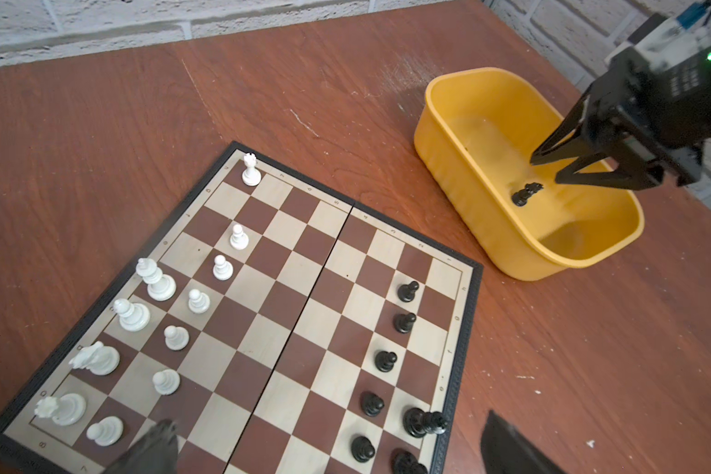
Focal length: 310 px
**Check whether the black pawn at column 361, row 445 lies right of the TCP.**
yes

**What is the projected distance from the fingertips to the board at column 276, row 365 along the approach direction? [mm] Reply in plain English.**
The forward distance from the fingertips along the approach axis to the board at column 276, row 365 is 120 mm.

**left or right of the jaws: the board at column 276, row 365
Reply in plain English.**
Relative to my fingers, the board at column 276, row 365 is on my left.

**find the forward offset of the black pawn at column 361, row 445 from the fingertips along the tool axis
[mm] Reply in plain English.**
Along the tool axis, the black pawn at column 361, row 445 sits beyond the tool tip by 80 mm.

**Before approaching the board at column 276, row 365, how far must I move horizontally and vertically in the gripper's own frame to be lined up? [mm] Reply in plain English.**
The in-plane displacement from the gripper axis to the board at column 276, row 365 amounts to 41 mm to the left and 93 mm down.

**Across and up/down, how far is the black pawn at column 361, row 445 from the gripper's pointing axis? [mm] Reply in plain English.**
To line the gripper up with the black pawn at column 361, row 445 in its own frame, it should move 24 mm to the right and 126 mm down.

